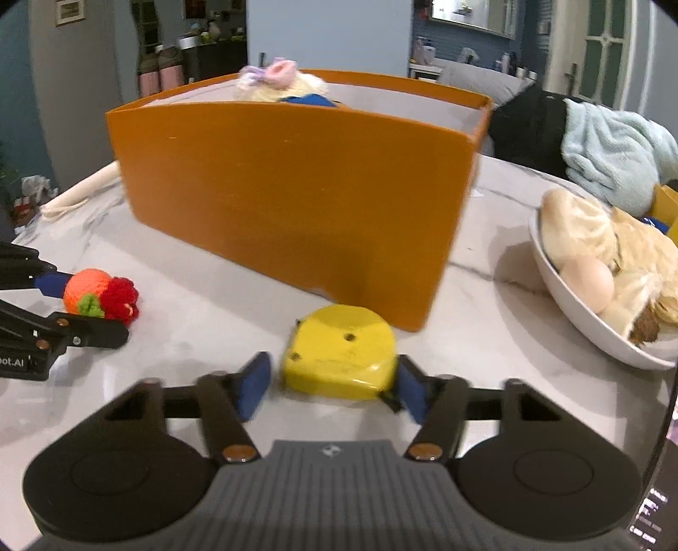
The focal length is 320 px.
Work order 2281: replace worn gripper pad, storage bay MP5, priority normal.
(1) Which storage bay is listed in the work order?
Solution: MP5
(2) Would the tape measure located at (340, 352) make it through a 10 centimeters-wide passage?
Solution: Yes.
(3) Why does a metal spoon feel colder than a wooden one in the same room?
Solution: Metal conducts heat away from your hand faster than wood does.
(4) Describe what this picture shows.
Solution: A robot gripper is at a small yellow object on a white marbled table, with an orange box, a bowl of items and another gripper nearby.
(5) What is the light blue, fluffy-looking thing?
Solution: A piece of soft fabric, like a towel
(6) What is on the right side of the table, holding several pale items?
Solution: It is a white bowl.
